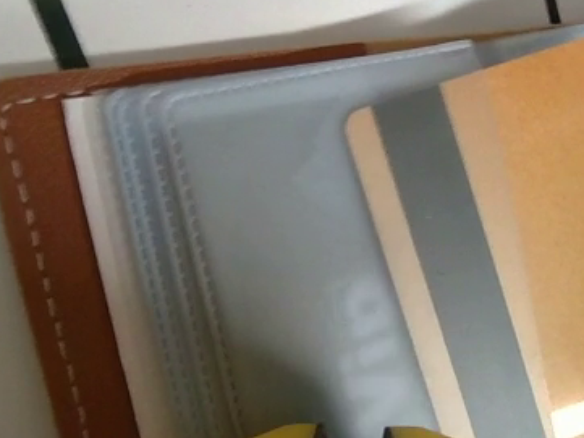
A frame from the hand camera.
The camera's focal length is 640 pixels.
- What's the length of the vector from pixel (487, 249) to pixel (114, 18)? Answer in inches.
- 2.6 in
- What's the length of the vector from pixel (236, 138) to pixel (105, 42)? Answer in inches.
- 0.9 in
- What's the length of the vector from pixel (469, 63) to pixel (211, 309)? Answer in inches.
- 2.3 in
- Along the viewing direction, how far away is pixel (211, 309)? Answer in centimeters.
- 8.9 cm
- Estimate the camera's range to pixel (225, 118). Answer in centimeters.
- 8.9 cm
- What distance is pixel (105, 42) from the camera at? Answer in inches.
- 3.5 in
